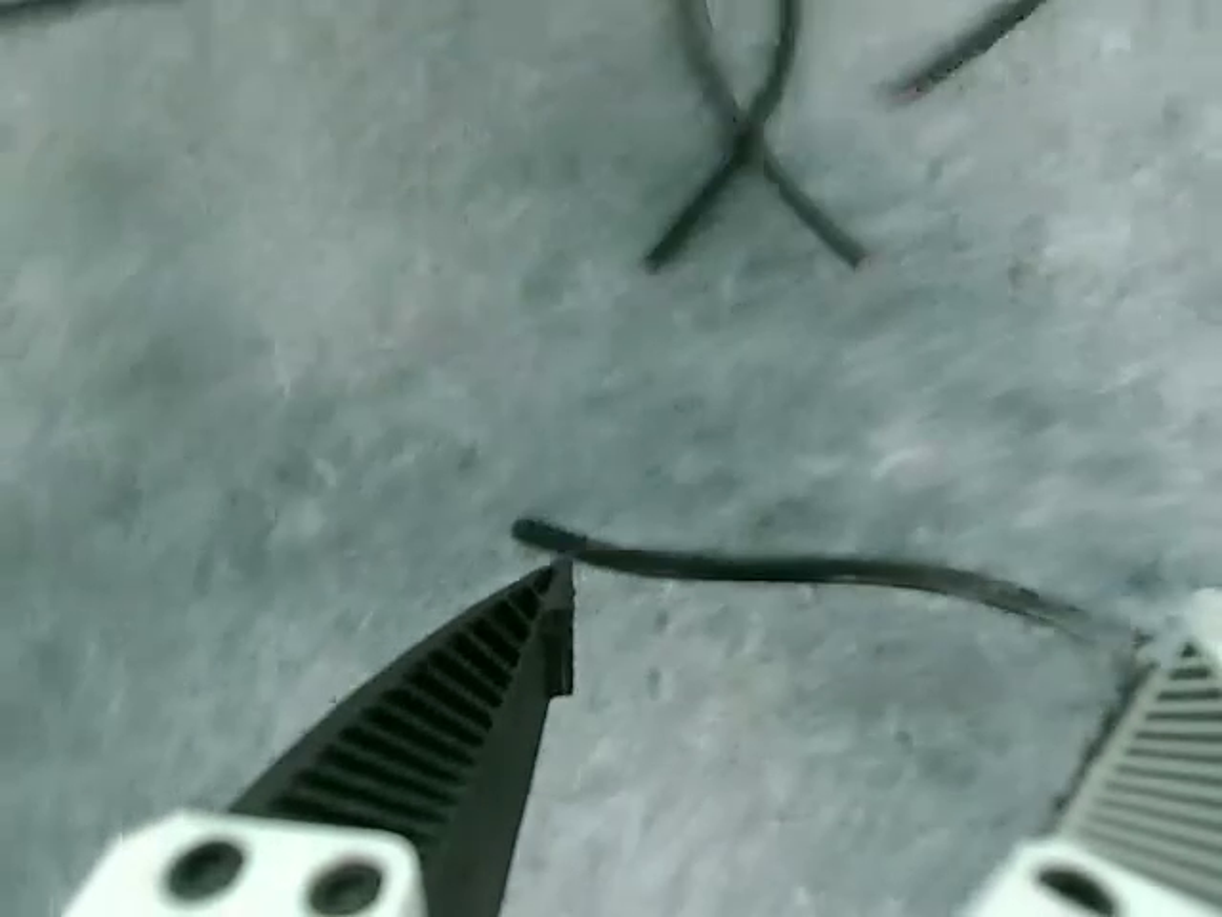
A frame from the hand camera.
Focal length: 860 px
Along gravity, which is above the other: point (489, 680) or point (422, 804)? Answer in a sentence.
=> Point (422, 804) is higher.
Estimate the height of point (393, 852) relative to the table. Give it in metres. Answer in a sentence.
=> It's 0.100 metres up.
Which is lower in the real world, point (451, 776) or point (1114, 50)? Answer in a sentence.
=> Point (1114, 50) is lower.
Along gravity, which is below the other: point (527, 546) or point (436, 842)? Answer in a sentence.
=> Point (527, 546) is lower.
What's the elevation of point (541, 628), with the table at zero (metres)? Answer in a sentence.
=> Its height is 0.058 metres.
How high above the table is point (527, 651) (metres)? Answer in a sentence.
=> It's 0.064 metres up.
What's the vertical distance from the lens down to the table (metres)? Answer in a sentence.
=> The camera is at 0.172 metres.
